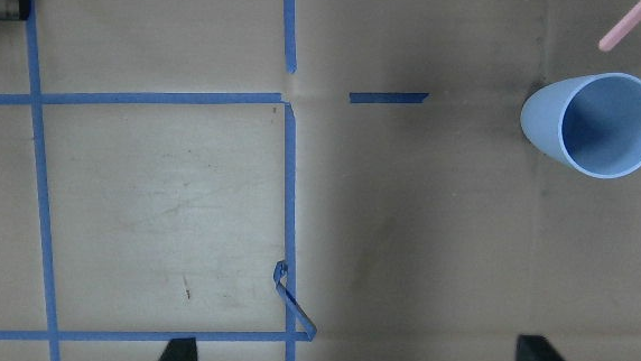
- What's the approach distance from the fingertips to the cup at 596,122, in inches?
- Around 11.8 inches
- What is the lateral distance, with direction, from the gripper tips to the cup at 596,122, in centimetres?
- 23.0 centimetres right
